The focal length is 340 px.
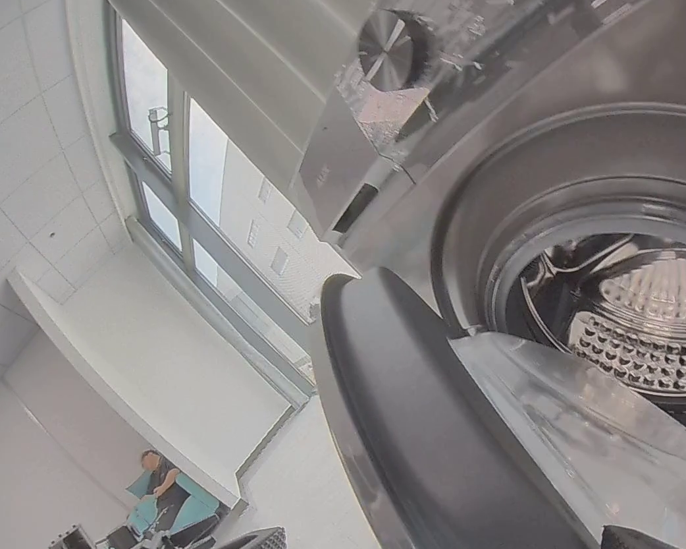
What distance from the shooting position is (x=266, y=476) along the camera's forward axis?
283.9cm

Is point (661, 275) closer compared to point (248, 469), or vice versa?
point (661, 275)

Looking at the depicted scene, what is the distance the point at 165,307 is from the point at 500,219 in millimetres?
4009

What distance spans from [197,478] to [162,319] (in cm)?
169.5

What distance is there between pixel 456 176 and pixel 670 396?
376 millimetres

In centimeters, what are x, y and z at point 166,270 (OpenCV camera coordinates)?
(-193.7, -10.5, 377.1)

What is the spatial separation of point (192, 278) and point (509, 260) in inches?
158.00

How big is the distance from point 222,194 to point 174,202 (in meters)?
0.63

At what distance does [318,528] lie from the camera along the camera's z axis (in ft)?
4.48

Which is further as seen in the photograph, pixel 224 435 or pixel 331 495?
pixel 224 435

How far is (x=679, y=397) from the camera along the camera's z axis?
264 mm

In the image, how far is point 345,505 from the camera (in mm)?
1353

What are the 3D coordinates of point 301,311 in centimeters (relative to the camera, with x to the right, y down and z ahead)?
(-33.2, 28.2, 276.1)

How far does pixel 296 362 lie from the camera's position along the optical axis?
3.91 meters

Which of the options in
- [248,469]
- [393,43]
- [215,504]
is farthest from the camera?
[248,469]

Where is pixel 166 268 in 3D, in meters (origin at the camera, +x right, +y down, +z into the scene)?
(-1.934, -0.126, 3.768)

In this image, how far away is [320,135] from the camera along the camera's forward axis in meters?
0.37

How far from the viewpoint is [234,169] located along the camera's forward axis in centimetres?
201.4

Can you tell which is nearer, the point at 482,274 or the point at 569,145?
the point at 569,145

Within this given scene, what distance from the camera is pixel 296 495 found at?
6.245 ft

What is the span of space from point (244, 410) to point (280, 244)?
91.34 inches

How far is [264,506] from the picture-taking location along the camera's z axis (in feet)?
7.30

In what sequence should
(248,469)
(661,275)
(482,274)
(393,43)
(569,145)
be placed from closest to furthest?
(569,145) < (393,43) < (482,274) < (661,275) < (248,469)
